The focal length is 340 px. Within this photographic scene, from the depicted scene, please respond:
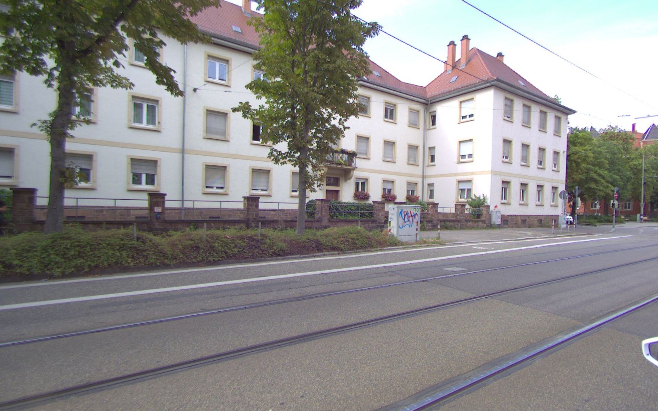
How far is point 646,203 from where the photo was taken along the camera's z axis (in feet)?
204

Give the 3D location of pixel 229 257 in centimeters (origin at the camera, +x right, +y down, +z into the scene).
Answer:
(-263, 123, 873)

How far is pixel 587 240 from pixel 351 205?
11.3 meters

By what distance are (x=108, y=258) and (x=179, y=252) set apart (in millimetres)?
1439

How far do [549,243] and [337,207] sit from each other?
9573mm

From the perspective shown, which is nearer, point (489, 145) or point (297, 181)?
point (297, 181)

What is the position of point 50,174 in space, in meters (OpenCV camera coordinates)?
(-6.01, -0.69, 7.20)

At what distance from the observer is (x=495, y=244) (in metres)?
13.3

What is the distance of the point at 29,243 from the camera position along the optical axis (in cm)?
686

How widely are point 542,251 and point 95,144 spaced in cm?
1950

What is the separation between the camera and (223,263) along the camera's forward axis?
8.09m

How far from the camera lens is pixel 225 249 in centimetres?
883

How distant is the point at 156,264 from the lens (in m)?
7.72

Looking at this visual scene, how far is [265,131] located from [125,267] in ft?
17.4

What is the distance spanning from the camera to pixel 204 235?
8963mm

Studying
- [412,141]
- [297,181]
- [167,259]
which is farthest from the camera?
[412,141]

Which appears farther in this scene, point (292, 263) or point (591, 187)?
point (591, 187)

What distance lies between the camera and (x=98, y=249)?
290 inches

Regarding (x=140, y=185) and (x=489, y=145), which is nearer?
(x=140, y=185)

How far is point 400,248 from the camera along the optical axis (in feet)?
36.9

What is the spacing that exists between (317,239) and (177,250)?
13.8ft

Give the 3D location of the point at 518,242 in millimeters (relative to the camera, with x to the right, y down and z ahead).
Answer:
(7966, 1412, 14417)

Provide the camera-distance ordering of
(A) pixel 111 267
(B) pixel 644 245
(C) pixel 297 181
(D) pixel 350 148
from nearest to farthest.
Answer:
(A) pixel 111 267 < (C) pixel 297 181 < (B) pixel 644 245 < (D) pixel 350 148
